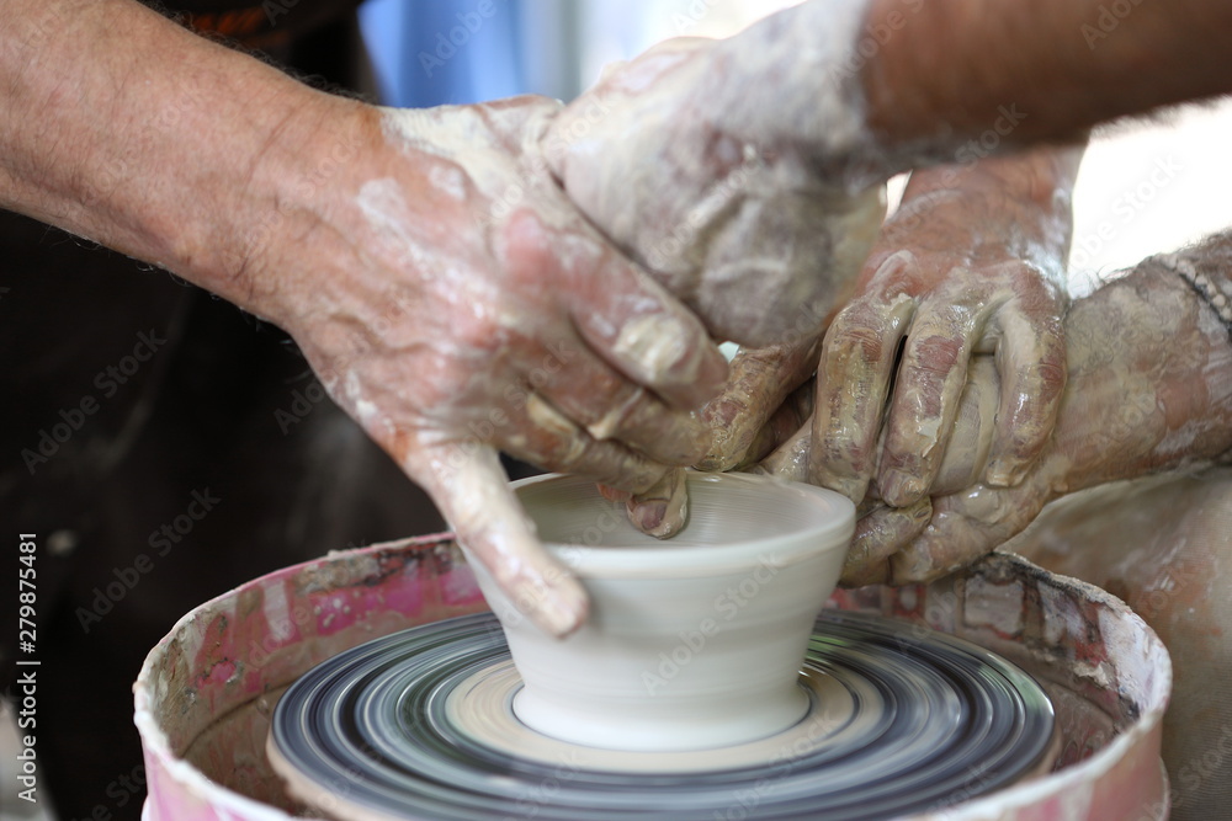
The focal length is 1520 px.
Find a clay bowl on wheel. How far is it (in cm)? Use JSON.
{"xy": [679, 613], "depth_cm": 41.5}
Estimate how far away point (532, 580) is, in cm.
40.2
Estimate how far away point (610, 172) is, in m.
0.402
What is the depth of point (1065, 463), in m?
0.516
